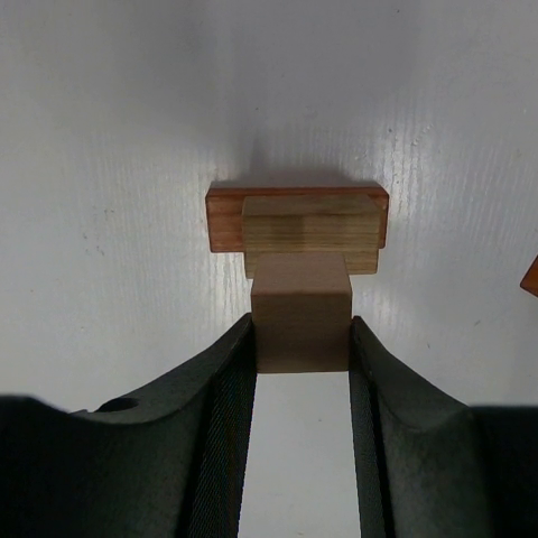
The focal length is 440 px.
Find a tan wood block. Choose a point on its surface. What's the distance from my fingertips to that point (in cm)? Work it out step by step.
Where the fingertips would meet: at (303, 324), depth: about 14.9 cm
Tan wood block: at (302, 294), depth: about 12.8 cm
Forward = object depth - fingertip depth = 12.8 - 14.9 = -2.1 cm
Right of the fingertips: about 0.0 cm
Down from the fingertips: about -1.1 cm
Total distance = sqrt(forward^2 + right^2 + down^2) = sqrt((-2.1)^2 + 0.0^2 + (-1.1)^2) = 2.4 cm
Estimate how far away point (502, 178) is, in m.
0.23
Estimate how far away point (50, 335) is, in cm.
24.7
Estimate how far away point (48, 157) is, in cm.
20.5
